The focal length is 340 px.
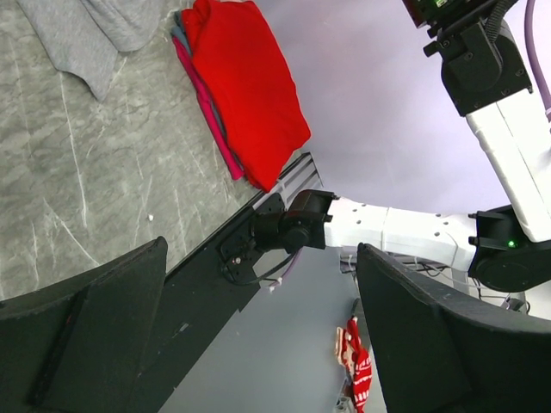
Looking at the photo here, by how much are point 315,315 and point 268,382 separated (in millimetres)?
196

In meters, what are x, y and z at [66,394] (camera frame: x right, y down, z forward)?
(-0.049, 0.044, 0.079)

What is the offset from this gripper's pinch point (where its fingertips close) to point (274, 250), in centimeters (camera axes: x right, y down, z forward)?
(0.6, 6.0, 47.3)

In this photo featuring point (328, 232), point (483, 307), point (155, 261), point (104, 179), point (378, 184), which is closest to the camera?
point (483, 307)

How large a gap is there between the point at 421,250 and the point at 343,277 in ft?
1.402

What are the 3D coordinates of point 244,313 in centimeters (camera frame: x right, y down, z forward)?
(-4.8, 16.8, 54.0)

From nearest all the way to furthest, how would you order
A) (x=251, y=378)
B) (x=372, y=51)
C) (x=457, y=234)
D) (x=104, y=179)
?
(x=104, y=179), (x=457, y=234), (x=251, y=378), (x=372, y=51)

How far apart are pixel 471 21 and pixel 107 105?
382 mm

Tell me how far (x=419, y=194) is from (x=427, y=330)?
2.360ft

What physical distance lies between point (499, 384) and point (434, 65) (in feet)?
2.185

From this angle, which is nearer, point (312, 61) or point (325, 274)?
point (312, 61)

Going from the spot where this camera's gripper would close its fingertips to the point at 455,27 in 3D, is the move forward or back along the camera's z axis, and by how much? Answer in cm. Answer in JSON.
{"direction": "forward", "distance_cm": 12.1}

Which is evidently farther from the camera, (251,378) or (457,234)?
(251,378)

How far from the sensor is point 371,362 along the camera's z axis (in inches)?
33.00

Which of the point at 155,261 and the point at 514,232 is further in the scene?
the point at 514,232

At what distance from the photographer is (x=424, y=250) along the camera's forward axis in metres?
0.440

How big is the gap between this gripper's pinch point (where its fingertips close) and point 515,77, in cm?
28.2

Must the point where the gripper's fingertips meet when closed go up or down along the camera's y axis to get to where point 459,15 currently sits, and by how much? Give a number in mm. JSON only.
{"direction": "up", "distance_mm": 177}

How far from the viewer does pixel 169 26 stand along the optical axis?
0.494m

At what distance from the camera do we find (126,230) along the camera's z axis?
0.399 metres

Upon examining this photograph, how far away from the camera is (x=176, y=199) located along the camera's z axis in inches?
18.29

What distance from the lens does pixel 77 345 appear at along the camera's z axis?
83mm

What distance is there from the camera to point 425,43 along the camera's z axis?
0.591 meters

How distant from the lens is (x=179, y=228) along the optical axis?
46.4 centimetres

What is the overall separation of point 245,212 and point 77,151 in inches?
10.88

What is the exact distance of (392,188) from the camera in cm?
76.0

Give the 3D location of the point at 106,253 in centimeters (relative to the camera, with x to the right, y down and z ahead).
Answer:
(-18.8, 5.0, 37.5)
